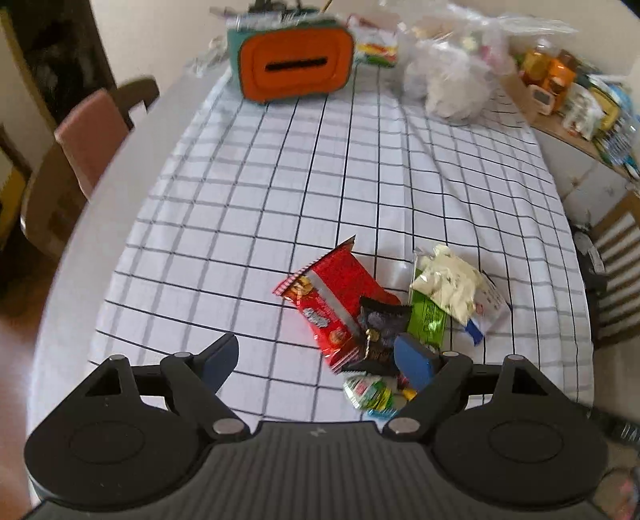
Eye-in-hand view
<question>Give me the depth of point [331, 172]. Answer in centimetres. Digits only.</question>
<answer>40</answer>
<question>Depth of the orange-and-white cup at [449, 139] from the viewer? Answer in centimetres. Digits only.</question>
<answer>not in this picture</answer>
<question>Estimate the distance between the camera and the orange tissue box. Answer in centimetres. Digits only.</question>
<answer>40</answer>
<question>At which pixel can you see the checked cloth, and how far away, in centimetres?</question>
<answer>[320, 168], 40 cm</answer>
